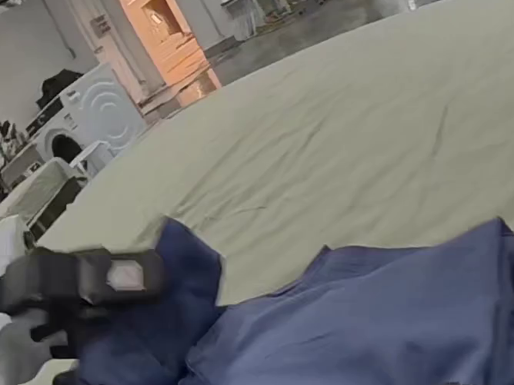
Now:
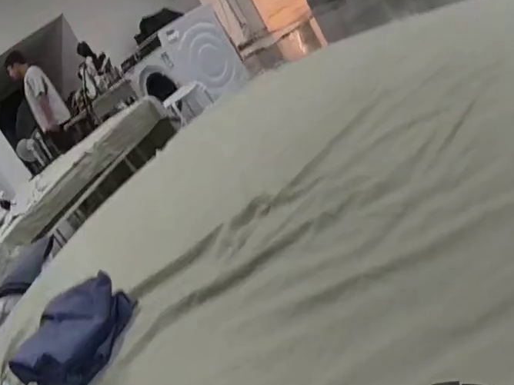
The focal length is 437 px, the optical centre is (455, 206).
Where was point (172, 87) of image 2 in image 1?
[77, 148]
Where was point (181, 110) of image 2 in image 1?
[87, 168]
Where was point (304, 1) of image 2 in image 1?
[200, 52]
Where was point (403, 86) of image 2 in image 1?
[275, 113]
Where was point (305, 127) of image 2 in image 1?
[194, 159]
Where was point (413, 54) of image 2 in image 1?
[286, 87]
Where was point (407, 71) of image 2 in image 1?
[279, 101]
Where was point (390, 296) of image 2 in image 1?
[251, 263]
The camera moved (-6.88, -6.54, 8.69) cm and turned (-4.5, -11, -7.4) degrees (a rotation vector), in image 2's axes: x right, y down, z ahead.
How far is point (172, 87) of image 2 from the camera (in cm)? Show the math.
Same point in image 1: (77, 148)
Lens distortion: too large to triangulate
Estimated depth ≈ 240.9 cm
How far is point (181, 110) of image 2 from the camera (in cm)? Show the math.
Same point in image 1: (87, 168)
Lens distortion: too large to triangulate
Estimated depth ≈ 222.9 cm
